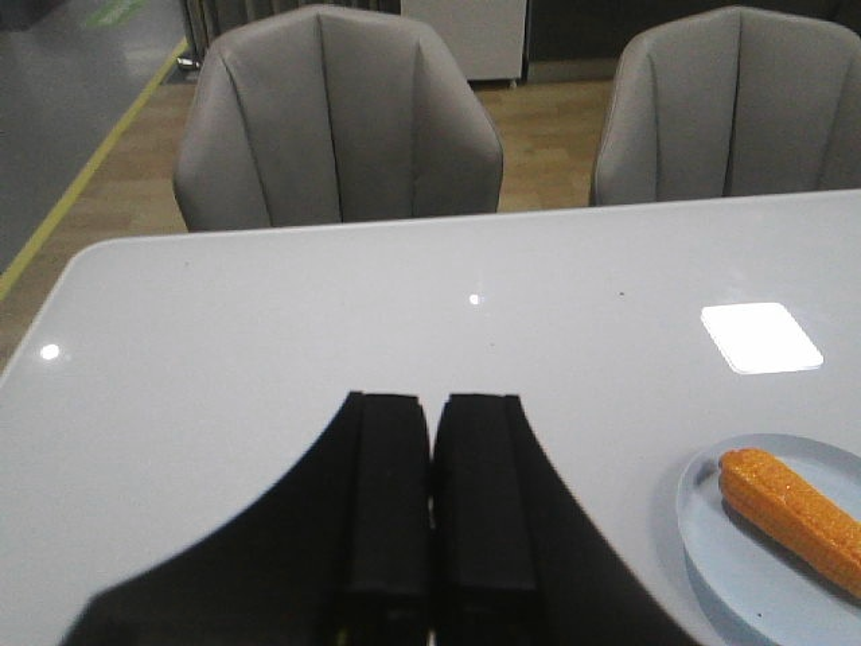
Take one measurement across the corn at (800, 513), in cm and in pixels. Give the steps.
Real size ~ 4.3 cm
Edge pixels: (779, 541), (817, 491)
Size in pixels = sqrt((817 - 779)**2 + (541 - 491)**2) = 63 px
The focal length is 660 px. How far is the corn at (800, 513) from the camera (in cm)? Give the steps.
Depth = focal length * real size / size in pixels = 660 * 4.3 / 63 = 45.0 cm
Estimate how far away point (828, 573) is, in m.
0.437
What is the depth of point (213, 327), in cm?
68.7
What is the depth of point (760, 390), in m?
0.597
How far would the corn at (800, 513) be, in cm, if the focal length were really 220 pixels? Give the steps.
Depth = focal length * real size / size in pixels = 220 * 4.3 / 63 = 15.0 cm
